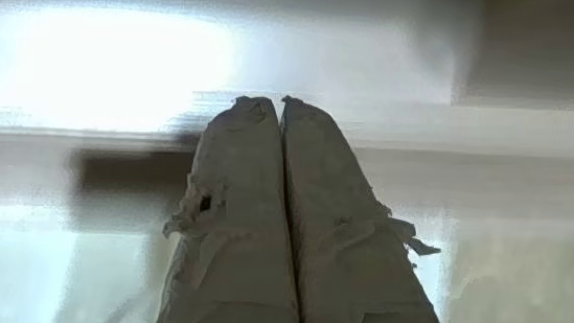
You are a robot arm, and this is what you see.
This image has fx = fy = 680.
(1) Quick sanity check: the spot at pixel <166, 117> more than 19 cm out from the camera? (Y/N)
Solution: Y
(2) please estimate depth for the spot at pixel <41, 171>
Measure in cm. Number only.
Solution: 33.5
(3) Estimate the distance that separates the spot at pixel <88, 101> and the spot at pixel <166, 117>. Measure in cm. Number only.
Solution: 4.0
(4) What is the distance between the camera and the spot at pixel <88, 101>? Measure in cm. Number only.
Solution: 33.3
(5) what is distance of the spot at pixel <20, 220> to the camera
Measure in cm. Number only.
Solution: 33.7
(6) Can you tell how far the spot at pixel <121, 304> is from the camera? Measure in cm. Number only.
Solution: 35.3
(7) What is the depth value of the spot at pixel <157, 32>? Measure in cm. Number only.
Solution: 33.3
